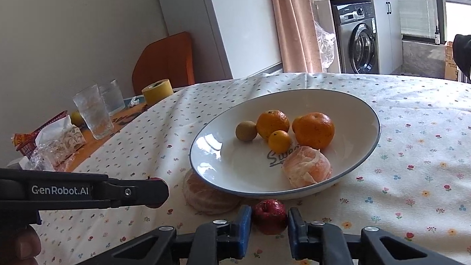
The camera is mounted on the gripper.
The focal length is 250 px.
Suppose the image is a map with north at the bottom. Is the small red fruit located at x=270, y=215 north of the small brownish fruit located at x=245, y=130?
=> Yes.
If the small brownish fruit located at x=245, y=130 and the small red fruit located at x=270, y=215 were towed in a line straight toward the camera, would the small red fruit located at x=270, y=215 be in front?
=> Yes.
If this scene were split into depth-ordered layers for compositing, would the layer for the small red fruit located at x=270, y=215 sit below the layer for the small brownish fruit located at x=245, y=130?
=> No.
